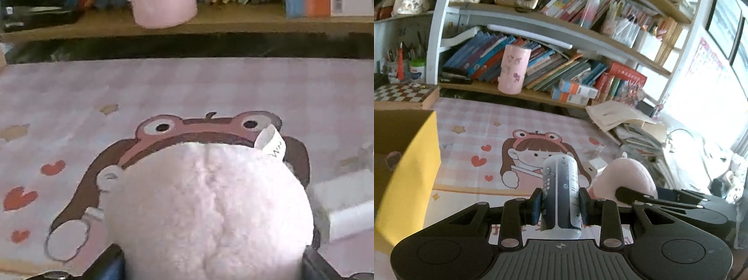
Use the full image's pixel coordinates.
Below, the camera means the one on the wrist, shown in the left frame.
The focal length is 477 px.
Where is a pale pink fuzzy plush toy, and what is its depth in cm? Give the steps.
Position in the image: (217, 253)
Edges: (126, 269), (301, 260)
Span in pixels = sqrt((301 - 126)**2 + (269 - 260)**2) = 175 px
Physical span ~ 4.7 cm
Distance from the camera = focal length * physical span / span in pixels = 477 * 4.7 / 175 = 12.8 cm
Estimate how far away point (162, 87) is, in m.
0.546
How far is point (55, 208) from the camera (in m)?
0.382
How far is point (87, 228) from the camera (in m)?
0.360
